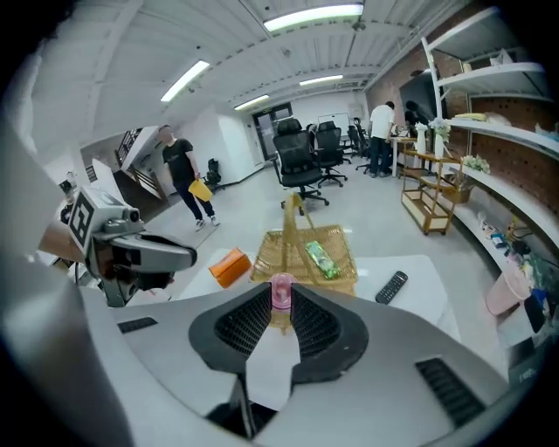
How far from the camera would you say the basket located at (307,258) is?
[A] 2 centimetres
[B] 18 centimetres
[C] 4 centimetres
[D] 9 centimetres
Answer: B
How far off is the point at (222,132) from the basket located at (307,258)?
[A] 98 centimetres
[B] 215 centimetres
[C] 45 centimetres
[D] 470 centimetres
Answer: D
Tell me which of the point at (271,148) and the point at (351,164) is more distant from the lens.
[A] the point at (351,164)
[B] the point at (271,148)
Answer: B
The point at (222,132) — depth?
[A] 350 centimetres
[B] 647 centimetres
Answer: A
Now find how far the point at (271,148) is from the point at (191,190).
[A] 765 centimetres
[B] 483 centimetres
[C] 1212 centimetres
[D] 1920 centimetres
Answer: B
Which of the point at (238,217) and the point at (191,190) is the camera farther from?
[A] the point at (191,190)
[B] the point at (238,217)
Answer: B
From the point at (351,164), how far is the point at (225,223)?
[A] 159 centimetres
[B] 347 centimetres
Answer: B
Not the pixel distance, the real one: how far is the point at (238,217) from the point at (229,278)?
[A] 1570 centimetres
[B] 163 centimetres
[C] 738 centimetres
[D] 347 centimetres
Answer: B
